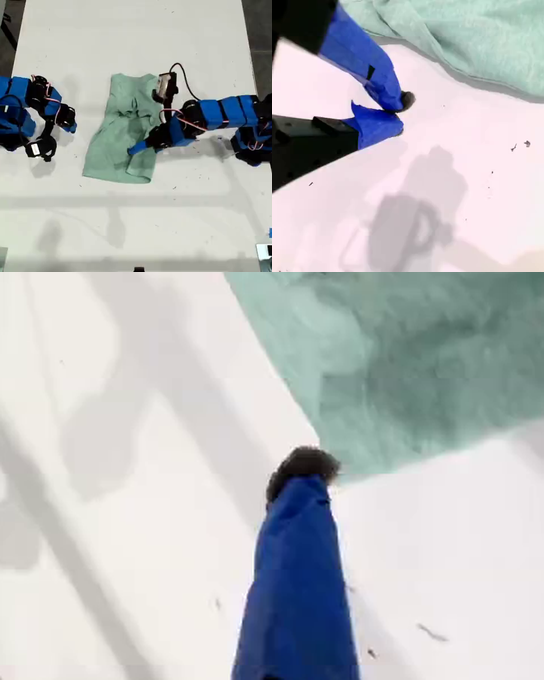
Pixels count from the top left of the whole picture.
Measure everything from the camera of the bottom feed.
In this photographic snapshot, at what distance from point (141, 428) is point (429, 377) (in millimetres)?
138

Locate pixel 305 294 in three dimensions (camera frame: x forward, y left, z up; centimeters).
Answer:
(24.6, -1.1, 5.9)

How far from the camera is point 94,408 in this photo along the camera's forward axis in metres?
0.334

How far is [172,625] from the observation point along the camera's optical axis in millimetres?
358

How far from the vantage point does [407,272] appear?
8.77 inches

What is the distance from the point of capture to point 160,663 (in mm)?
377

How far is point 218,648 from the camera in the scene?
0.342m

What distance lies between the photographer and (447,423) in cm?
22.9

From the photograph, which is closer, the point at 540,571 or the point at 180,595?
the point at 540,571

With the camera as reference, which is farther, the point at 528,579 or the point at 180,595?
the point at 180,595

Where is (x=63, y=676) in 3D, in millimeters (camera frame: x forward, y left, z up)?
(455, 131, -126)

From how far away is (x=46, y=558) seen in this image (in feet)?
1.353

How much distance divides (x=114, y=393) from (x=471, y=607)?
176mm

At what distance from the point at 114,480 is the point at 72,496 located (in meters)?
0.040

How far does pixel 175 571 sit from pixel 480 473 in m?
0.165

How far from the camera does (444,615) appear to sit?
25.1cm
